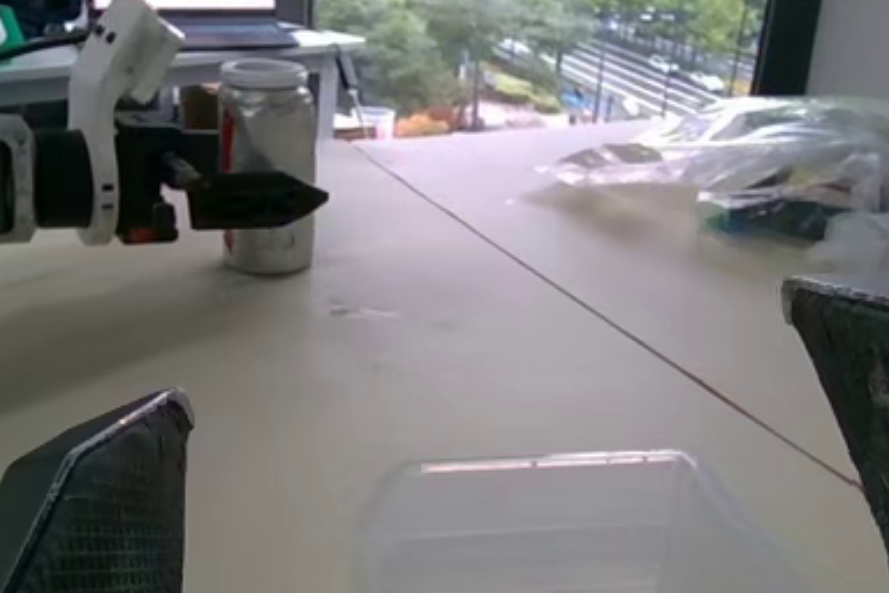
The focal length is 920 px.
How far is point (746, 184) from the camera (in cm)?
63.2
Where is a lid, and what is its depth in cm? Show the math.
Pixel: (246, 72)
Opposite edges: (221, 74), (306, 74)
Size in pixels = 306 - 221 = 85 px
Real size: about 4.5 cm
Depth = focal length * real size / size in pixels = 920 * 4.5 / 85 = 48.7 cm
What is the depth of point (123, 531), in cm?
8.1
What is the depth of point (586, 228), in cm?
62.5
